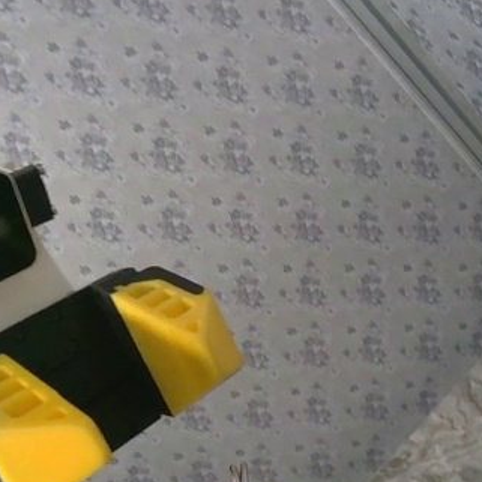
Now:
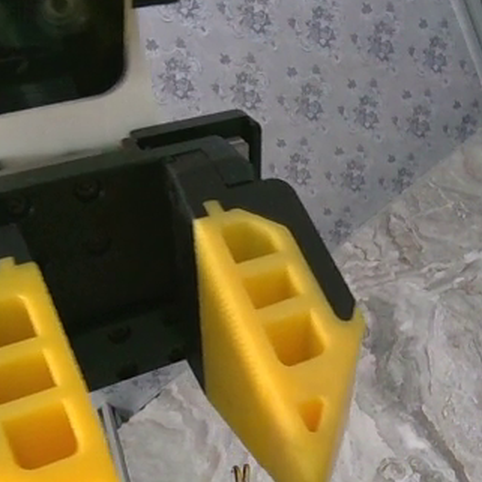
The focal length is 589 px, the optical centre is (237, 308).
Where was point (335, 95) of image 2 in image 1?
[394, 279]
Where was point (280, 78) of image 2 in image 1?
[339, 275]
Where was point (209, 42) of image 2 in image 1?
[271, 257]
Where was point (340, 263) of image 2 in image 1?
[427, 434]
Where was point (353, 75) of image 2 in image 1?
[407, 260]
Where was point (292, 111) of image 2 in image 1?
[355, 300]
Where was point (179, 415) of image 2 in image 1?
out of view
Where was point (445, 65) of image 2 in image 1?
out of view
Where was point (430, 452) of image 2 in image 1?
out of view
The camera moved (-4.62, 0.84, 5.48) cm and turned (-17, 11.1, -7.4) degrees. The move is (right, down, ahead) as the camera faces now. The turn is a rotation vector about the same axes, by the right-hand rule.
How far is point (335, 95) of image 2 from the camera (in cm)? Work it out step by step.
Match in image 1: (394, 279)
Lens distortion: small
Without the rotation = (394, 279) rotated by (17, -11.1, 7.4) degrees = (295, 114)
Parallax in x = 295 - 335 = -40 px
Pixels from centre = 295 - 237 = 58 px
Depth = (focal length · move right - pixels from centre · move ahead) / parallax = (589 · (-4.62) - 58 · 5.48) / (-40) = (-2721.18 - 317.84) / (-40) = -3039.02 / (-40) = 76.0 cm
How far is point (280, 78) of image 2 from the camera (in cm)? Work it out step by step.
Match in image 1: (339, 275)
Lens distortion: small
Without the rotation = (339, 275) rotated by (17, -11.1, 7.4) degrees = (241, 100)
Parallax in x = 241 - 280 = -39 px
Pixels from centre = 241 - 237 = 4 px
Depth = (focal length · move right - pixels from centre · move ahead) / parallax = (589 · (-4.62) - 4 · 5.48) / (-39) = (-2721.18 - 21.92) / (-39) = -2743.1 / (-39) = 70.3 cm
